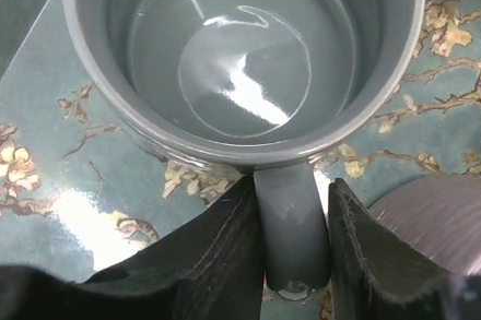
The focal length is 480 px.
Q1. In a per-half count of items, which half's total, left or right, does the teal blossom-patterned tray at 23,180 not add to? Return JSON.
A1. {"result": "right"}

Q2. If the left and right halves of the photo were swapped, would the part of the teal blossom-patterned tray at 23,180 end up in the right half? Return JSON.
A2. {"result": "yes"}

